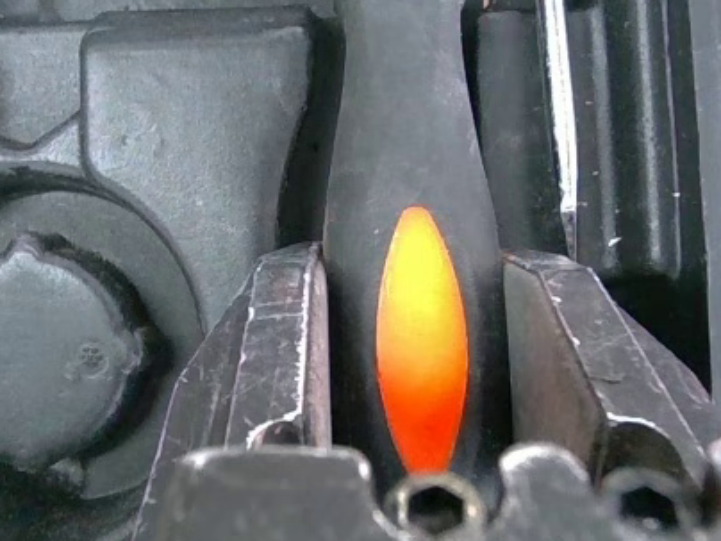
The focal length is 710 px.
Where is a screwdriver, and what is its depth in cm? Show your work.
Pixel: (397, 90)
Edge pixels: (325, 207), (489, 198)
Apparent size = sqrt((489 - 325)^2 + (207 - 198)^2) = 164 px
Physical size: about 2.1 cm
Depth = focal length * physical size / apparent size = 710 * 2.1 / 164 = 9.1 cm
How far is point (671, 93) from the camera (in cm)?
10.8
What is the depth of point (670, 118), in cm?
10.8
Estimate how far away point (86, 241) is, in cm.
10.9
